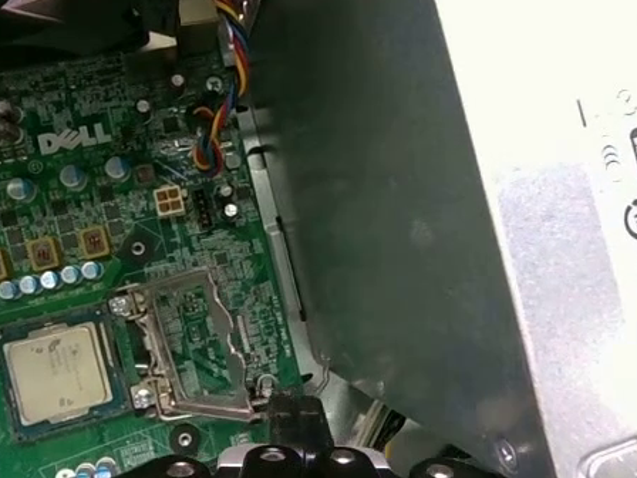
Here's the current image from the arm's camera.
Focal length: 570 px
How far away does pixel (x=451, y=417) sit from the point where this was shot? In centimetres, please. ~12.2cm
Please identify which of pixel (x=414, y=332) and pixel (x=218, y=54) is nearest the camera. Pixel (x=414, y=332)
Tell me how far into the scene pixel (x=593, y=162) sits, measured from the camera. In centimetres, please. ~9.5cm
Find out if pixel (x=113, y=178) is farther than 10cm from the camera Yes
